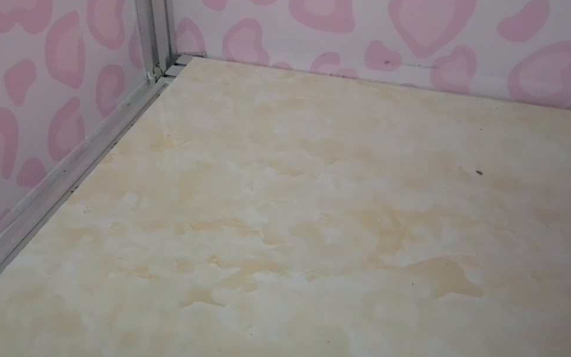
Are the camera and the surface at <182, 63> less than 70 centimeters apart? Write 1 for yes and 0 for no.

1

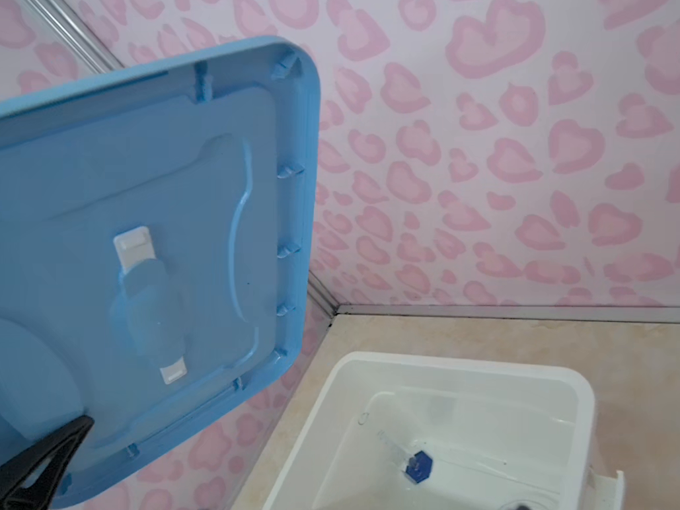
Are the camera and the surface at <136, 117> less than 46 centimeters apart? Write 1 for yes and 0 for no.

1

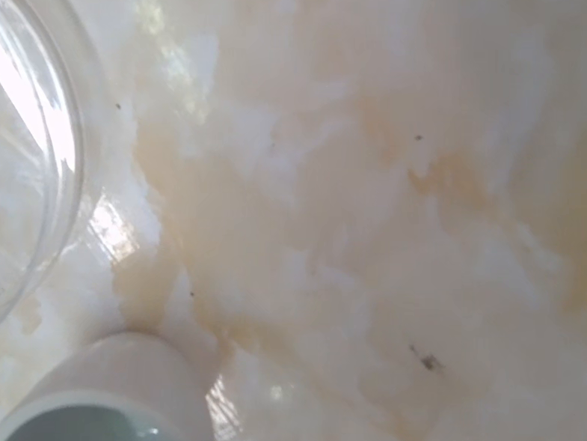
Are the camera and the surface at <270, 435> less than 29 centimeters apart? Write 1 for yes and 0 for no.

1

